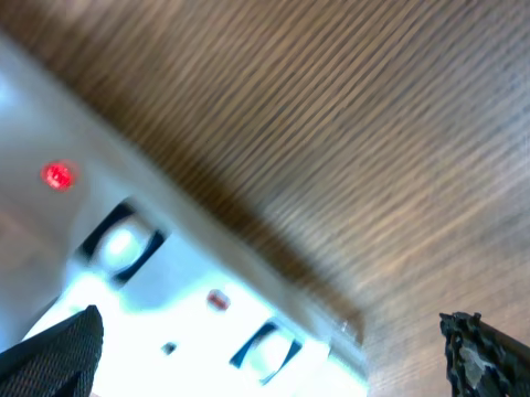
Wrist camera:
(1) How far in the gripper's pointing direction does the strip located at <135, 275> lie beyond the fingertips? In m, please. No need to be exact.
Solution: ~0.01 m
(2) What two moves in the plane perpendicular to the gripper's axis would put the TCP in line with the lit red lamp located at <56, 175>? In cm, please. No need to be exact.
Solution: left 6 cm / up 4 cm
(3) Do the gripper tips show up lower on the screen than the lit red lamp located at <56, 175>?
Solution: yes
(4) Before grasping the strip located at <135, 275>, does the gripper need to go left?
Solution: yes
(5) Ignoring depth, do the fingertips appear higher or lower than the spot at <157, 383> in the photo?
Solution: higher
